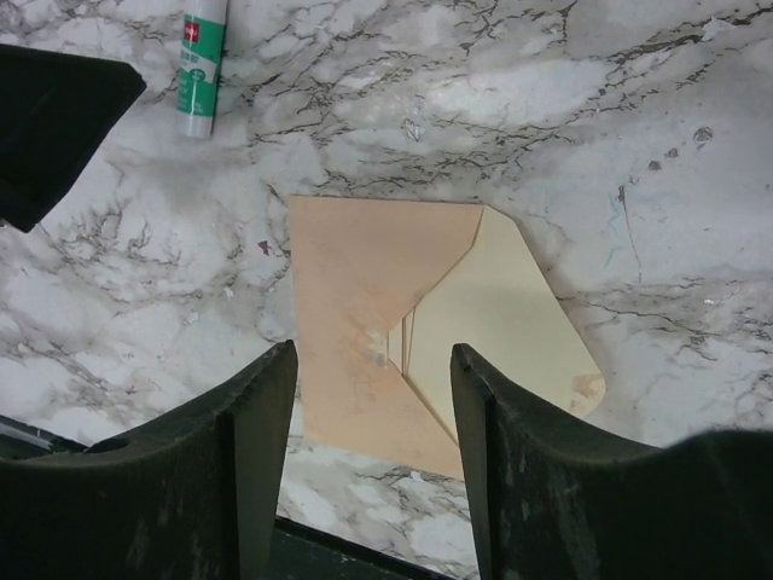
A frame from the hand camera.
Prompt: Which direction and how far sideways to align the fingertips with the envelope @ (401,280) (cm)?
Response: 1.2 cm right

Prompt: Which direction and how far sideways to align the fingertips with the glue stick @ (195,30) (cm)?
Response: 9.4 cm left

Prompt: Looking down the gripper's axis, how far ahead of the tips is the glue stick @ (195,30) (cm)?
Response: Around 17.9 cm

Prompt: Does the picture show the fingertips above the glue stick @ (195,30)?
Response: No

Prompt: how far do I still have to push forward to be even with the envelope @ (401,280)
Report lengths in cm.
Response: Around 8.8 cm

